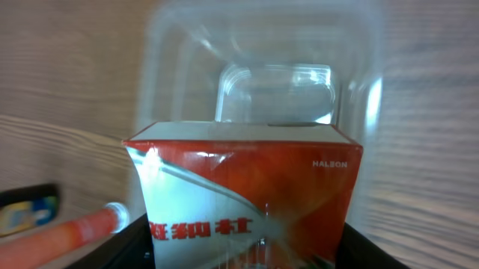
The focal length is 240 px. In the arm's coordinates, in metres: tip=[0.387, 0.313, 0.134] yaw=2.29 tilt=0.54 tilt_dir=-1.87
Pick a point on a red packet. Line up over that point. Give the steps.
Red packet: pixel (248, 184)
Where the gripper would land: (236, 222)
Gap right in the picture ≈ 0.013 m
Gap up in the picture ≈ 0.021 m
Picture right, in the arm's axes = (cos(yaw), sin(yaw)) = (cos(2.29), sin(2.29)) = (-0.659, 0.752)
Picture up, in the arm's axes = (-sin(yaw), cos(yaw)) = (-0.752, -0.659)
Move = gap right × picture right + gap up × picture up = 0.013 × (-0.659, 0.752) + 0.021 × (-0.752, -0.659) = (-0.024, -0.004) m
New position = tip + move = (0.387, 0.313) + (-0.024, -0.004) = (0.363, 0.309) m
Distance to move = √((-0.024)² + (-0.004)²) = 0.024 m
Lined up already (within 0.02 m)? 0.024 ≥ 0.02, so no
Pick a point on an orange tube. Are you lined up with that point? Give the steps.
Orange tube: pixel (27, 252)
Where the gripper would land: (236, 222)
Gap right in the picture ≈ -0.192 m
Gap up in the picture ≈ -0.059 m
Picture right, in the arm's axes = (cos(yaw), sin(yaw)) = (cos(2.29), sin(2.29)) = (-0.659, 0.752)
Picture up, in the arm's axes = (-sin(yaw), cos(yaw)) = (-0.752, -0.659)
Move = gap right × picture right + gap up × picture up = -0.192 × (-0.659, 0.752) + (-0.059) × (-0.752, -0.659) = (0.171, -0.106) m
New position = tip + move = (0.387, 0.313) + (0.171, -0.106) = (0.558, 0.207) m
Distance to move = √(0.171² + (-0.106)²) = 0.201 m
Lined up (within 0.02 m)? 0.201 ≥ 0.02, so no
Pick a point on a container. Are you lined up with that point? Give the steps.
Container: pixel (255, 62)
Where the gripper would land: (236, 222)
Gap right in the picture ≈ -0.028 m (measured in the arm's xy plane; from this camera angle, the point appears right of the landing spot)
Gap up in the picture ≈ 0.111 m
Picture right, in the arm's axes = (cos(yaw), sin(yaw)) = (cos(2.29), sin(2.29)) = (-0.659, 0.752)
Picture up, in the arm's axes = (-sin(yaw), cos(yaw)) = (-0.752, -0.659)
Move = gap right × picture right + gap up × picture up = -0.028 × (-0.659, 0.752) + 0.111 × (-0.752, -0.659) = (-0.065, -0.094) m
New position = tip + move = (0.387, 0.313) + (-0.065, -0.094) = (0.322, 0.219) m
Distance to move = √((-0.065)² + (-0.094)²) = 0.114 m
Lined up (within 0.02 m)? 0.114 ≥ 0.02, so no
